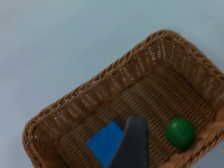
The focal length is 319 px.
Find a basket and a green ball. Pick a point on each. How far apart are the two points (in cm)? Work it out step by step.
Basket: at (92, 83), depth ≈ 49.0 cm
Green ball: at (181, 133), depth ≈ 46.3 cm
Offset in the image plane ≈ 14.8 cm
Depth offset = 49.0 - 46.3 = 2.7 cm
Straight-line distance = √(offset in the image plane² + depth offset²) = √(14.8² + 2.7²) = 15.0 cm
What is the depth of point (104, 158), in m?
0.433
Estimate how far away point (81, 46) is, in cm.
58.6
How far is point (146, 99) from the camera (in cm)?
52.5
